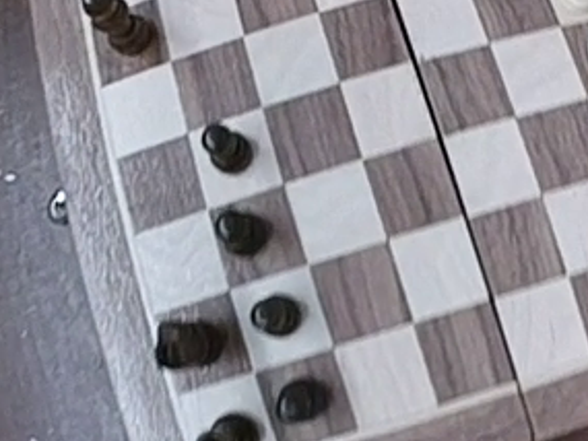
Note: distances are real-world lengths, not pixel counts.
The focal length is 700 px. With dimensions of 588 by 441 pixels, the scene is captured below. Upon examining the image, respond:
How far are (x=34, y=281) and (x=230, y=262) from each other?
0.319 ft

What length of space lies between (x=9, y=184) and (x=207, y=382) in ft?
0.431

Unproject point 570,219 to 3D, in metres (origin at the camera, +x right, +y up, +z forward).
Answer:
(0.099, 0.001, 0.238)

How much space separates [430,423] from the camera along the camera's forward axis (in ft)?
0.769

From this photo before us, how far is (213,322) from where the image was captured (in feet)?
0.820

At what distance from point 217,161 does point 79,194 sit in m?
0.059

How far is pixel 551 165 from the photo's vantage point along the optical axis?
0.242 metres

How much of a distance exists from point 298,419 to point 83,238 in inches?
4.20

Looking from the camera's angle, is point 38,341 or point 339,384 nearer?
point 339,384

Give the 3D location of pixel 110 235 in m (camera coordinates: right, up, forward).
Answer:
(-0.070, -0.005, 0.261)

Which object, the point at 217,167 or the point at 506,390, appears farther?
the point at 217,167

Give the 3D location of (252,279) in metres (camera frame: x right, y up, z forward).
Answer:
(-0.015, -0.021, 0.251)

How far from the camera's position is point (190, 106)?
264 mm

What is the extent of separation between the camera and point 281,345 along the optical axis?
246mm

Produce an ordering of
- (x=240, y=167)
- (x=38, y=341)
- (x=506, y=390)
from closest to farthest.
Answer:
(x=506, y=390), (x=240, y=167), (x=38, y=341)

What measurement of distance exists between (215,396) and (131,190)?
3.27 inches

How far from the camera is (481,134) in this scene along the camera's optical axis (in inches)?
9.71

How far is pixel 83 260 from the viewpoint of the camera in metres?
0.262

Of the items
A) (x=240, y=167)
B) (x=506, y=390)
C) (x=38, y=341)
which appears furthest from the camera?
(x=38, y=341)

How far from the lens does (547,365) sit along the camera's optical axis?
0.232 meters

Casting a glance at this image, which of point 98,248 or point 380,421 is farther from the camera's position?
point 98,248

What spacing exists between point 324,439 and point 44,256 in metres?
0.143

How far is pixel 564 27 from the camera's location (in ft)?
0.818
